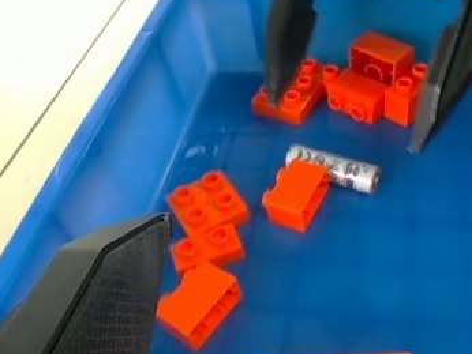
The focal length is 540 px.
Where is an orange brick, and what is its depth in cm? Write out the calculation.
Position in the image: (191, 312)
Edges: (171, 333), (225, 271)
Size in pixels = sqrt((225 - 171)^2 + (333 - 271)^2) = 82 px
True size: about 3.2 cm
Distance from the camera = focal length * true size / size in pixels = 540 * 3.2 / 82 = 21.1 cm
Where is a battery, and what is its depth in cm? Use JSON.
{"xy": [347, 172], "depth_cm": 25.5}
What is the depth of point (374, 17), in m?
0.29
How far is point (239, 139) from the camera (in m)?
0.29
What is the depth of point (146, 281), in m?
0.09
